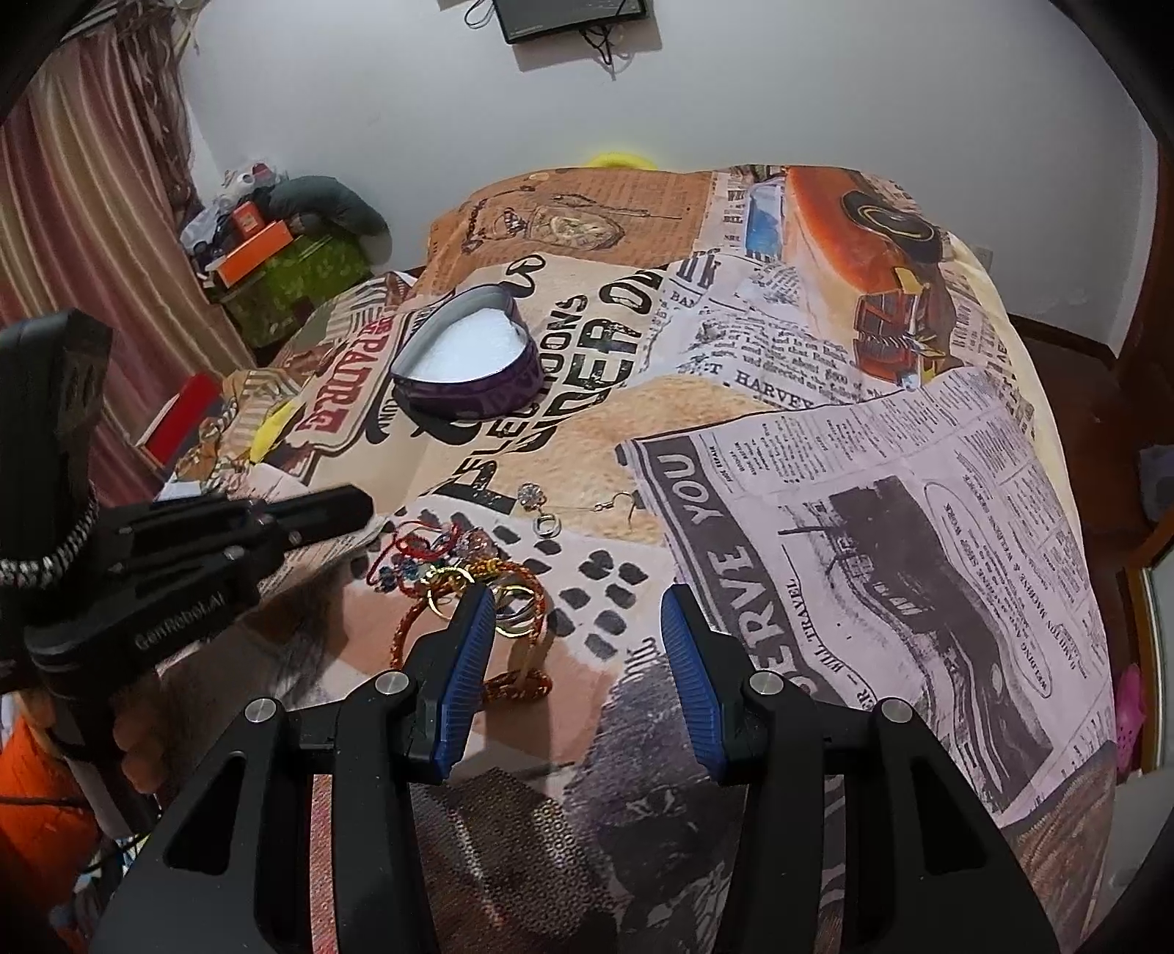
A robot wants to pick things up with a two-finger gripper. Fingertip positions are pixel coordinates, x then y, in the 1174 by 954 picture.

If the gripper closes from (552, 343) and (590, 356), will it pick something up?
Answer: No

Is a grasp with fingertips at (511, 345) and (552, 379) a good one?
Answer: No

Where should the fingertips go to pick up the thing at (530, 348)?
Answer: [[501, 362], [538, 375]]

